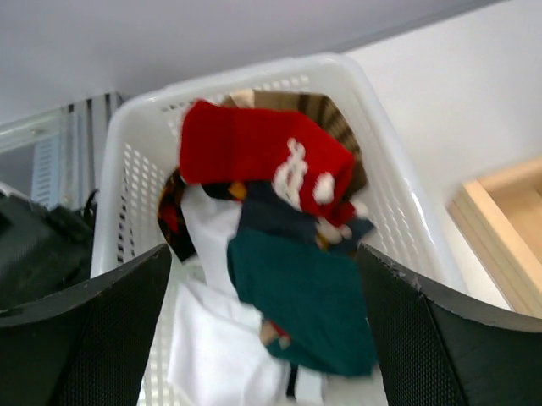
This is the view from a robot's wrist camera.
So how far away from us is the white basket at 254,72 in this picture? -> 34.7cm.
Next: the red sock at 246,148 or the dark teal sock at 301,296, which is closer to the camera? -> The dark teal sock.
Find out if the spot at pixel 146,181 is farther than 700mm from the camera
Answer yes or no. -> No.
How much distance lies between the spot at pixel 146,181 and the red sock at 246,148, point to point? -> 11.4cm.
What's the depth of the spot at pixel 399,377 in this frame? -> 10.3cm.
